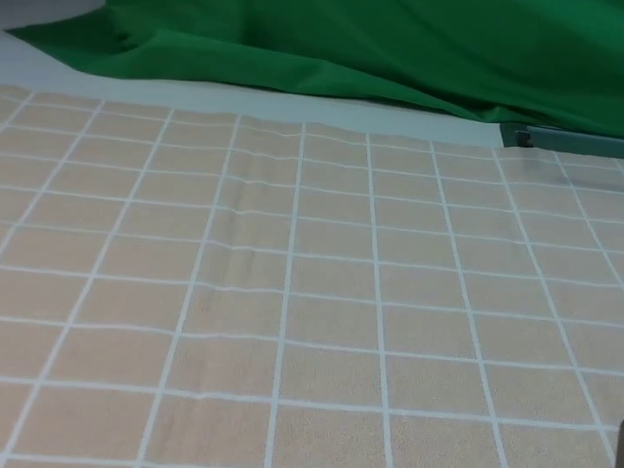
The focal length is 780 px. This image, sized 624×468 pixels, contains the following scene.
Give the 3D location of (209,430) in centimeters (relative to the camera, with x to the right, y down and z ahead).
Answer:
(-4.0, 7.8, 31.3)

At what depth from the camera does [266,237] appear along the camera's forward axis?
0.44 metres

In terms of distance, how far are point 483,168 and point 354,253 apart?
161mm

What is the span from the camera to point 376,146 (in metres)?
0.56

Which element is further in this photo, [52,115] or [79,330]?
[52,115]

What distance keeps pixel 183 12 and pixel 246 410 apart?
389 mm

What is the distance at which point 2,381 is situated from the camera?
1.075 ft

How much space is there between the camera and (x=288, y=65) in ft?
2.03

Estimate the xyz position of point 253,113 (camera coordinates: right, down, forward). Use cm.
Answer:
(-4.3, -8.8, 58.6)

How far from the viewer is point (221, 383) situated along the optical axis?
337mm

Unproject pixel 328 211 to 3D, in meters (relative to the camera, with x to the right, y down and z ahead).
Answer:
(0.010, -0.014, 0.474)

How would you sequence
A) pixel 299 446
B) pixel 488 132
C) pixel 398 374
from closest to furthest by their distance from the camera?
pixel 299 446 → pixel 398 374 → pixel 488 132

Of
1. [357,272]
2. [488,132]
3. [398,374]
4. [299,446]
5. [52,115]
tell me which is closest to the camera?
[299,446]

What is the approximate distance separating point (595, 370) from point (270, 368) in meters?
0.16

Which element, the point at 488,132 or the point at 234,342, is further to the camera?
the point at 488,132

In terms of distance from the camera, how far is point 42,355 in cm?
34.3

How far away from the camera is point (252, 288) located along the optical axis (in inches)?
15.69

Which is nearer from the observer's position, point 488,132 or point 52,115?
point 52,115

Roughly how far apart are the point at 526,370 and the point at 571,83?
0.33 metres

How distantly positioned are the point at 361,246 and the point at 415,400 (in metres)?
0.13

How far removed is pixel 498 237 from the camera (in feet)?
1.53

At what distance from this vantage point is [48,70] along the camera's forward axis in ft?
2.01

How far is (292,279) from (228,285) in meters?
0.03
